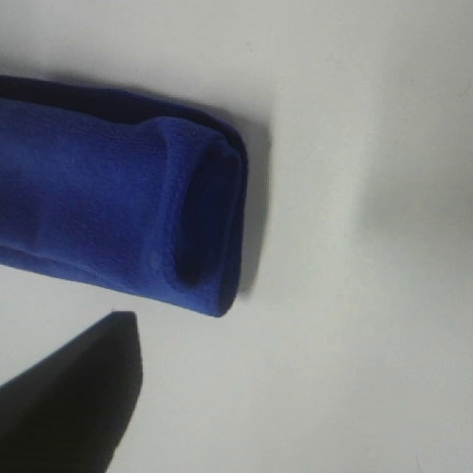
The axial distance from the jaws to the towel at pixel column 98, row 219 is 84 mm.
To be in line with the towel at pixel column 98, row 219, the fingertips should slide 81 mm left.
